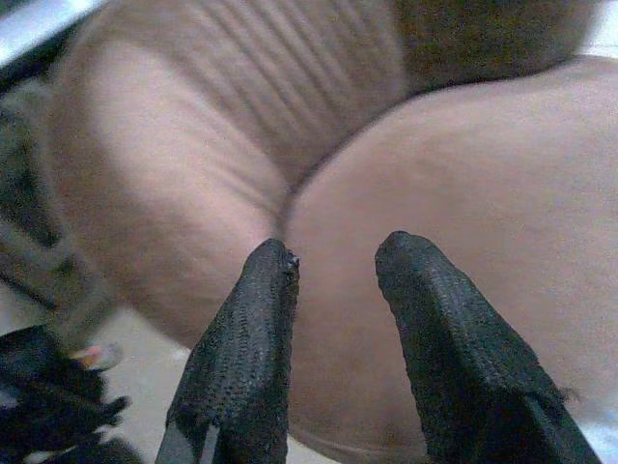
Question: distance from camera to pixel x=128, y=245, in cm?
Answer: 39.2

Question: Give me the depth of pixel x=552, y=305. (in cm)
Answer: 41.2

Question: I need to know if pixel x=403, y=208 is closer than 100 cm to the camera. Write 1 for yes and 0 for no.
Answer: 1

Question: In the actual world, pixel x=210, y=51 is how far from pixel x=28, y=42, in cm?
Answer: 27.7

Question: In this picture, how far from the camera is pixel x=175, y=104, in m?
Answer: 0.516

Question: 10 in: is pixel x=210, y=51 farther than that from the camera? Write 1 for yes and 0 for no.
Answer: 1

